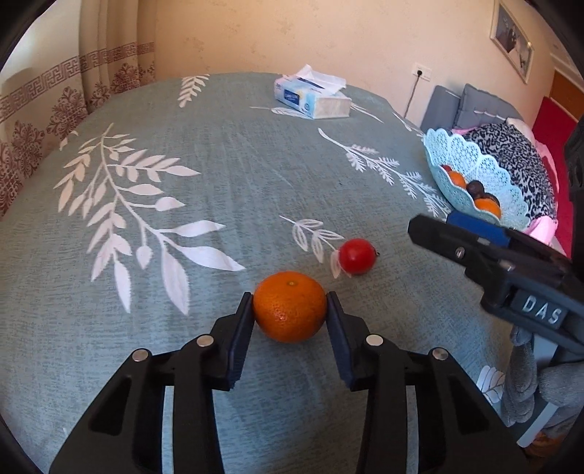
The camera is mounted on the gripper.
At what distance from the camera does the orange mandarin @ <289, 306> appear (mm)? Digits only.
101
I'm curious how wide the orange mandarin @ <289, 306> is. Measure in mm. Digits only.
36
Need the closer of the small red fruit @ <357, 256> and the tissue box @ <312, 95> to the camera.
small red fruit
